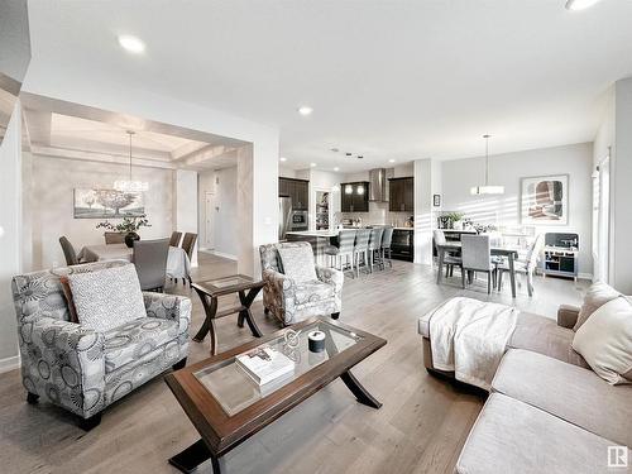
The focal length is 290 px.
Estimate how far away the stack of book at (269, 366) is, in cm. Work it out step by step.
Edge pixels: (236, 356), (295, 368)
Physical span ~ 33.2 cm
Span in pixels = sqrt((295 - 236)**2 + (368 - 356)**2) = 60 px
Distance from the camera = focal length * physical span / span in pixels = 290 * 33.2 / 60 = 160.5 cm
